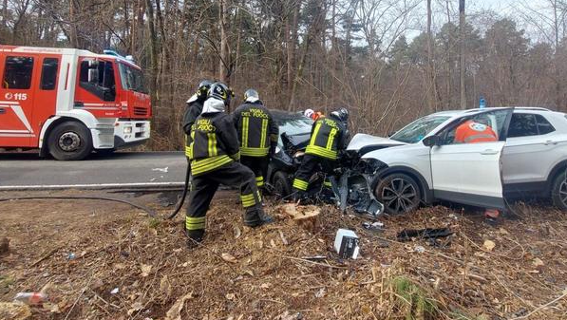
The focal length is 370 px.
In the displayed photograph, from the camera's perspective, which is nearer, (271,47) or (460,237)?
(460,237)

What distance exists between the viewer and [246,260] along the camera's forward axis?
3.29 m

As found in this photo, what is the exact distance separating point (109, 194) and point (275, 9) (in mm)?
11138

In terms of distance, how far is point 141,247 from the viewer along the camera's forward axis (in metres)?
3.56

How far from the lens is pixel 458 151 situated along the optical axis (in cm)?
479

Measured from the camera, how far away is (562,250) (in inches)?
151

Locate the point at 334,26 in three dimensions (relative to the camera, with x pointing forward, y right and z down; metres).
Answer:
(16.36, 2.29, -5.93)

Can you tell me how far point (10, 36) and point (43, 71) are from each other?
879cm

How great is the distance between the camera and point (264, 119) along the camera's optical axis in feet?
16.4

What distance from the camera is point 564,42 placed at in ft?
59.8

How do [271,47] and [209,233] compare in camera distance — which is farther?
[271,47]

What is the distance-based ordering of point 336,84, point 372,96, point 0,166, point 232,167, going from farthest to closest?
1. point 336,84
2. point 372,96
3. point 0,166
4. point 232,167

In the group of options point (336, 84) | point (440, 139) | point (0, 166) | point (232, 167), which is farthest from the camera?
point (336, 84)

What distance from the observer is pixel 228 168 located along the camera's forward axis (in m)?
3.74

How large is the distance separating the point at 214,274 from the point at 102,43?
14865 millimetres

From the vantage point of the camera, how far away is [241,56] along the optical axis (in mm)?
15066

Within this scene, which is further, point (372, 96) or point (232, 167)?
point (372, 96)

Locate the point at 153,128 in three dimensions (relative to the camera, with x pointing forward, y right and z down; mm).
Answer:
(13784, -4752, -1148)

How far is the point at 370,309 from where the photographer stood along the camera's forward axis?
2.52 m

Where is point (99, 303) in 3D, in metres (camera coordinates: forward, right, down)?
(2.79, -1.36, 1.06)

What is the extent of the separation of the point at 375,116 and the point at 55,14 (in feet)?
40.6

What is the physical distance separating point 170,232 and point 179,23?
1272cm

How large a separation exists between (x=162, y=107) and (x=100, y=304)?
39.3 feet
